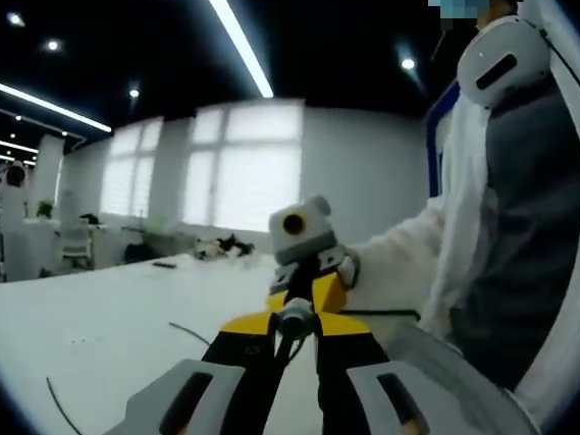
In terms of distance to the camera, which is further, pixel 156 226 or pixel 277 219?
pixel 156 226

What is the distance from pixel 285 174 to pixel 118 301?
7.159 ft

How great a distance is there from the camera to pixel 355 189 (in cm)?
238.6

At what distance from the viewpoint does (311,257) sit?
0.246 m

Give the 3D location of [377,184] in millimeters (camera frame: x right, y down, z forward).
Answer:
(1017, -378, 2343)

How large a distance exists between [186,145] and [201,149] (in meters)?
0.296

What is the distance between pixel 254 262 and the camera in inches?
67.28

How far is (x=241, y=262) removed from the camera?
164.3 centimetres

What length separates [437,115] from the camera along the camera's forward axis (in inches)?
70.76

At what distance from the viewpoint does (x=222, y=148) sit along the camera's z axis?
2.632 m

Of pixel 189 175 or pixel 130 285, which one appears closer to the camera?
pixel 130 285

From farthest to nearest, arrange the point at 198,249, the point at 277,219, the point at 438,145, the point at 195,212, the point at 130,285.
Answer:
the point at 195,212 → the point at 438,145 → the point at 198,249 → the point at 130,285 → the point at 277,219

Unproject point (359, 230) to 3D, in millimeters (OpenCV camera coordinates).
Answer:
(790, 152, 2375)

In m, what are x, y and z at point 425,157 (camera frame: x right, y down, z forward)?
(1.688, -0.748, 2.234)

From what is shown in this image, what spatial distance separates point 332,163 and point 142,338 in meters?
2.406

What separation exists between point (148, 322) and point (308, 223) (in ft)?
2.095

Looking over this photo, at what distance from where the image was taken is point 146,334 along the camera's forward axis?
1.480ft

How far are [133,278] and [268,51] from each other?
2.473 m

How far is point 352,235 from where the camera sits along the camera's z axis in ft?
7.837

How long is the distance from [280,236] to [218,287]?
2.915 feet

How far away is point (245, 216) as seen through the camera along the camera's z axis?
2574mm

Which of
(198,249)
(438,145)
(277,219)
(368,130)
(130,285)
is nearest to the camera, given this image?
(277,219)

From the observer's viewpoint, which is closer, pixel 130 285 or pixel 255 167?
pixel 130 285
